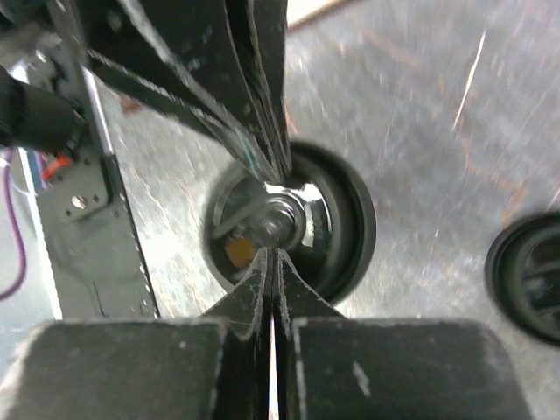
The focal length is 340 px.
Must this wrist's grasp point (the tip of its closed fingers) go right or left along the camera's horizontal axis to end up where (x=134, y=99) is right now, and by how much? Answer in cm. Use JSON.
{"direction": "left", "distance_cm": 5.0}

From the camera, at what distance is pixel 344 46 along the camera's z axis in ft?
0.91

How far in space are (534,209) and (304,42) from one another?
0.703 feet

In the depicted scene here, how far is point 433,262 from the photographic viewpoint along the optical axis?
0.25 meters

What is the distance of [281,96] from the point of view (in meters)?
0.11

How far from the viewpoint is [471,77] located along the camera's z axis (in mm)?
244

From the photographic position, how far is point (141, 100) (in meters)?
0.12

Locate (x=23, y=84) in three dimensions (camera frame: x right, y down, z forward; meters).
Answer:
(-0.228, -0.113, 0.303)

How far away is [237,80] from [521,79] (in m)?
0.23

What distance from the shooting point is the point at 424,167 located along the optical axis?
0.25 meters

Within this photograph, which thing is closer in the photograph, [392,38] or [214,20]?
[214,20]

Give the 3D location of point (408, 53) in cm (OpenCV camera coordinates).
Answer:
(9.9, -12.0, 25.9)

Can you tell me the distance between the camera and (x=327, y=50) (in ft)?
0.92

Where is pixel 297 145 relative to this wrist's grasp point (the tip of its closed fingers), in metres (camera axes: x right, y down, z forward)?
(0.011, -0.051, 0.011)

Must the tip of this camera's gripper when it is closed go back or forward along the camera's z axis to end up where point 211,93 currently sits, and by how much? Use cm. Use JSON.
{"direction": "back", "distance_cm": 6.1}

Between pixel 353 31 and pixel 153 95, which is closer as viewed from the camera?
pixel 153 95

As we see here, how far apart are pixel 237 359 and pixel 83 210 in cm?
36.0

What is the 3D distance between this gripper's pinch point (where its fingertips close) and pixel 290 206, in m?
0.02

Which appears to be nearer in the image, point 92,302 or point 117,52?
point 117,52

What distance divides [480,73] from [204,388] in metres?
0.28

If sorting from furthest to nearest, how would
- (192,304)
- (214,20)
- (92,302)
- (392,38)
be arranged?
(92,302) → (192,304) → (392,38) → (214,20)

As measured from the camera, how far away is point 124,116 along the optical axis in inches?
13.79

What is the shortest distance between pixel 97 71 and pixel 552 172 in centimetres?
26.7

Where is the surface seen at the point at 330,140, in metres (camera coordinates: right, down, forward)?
(0.042, -0.057, 0.276)

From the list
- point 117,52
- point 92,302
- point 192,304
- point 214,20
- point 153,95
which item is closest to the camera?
point 214,20

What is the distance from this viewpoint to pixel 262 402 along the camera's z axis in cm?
6.8

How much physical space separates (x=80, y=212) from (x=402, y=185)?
1.019 ft
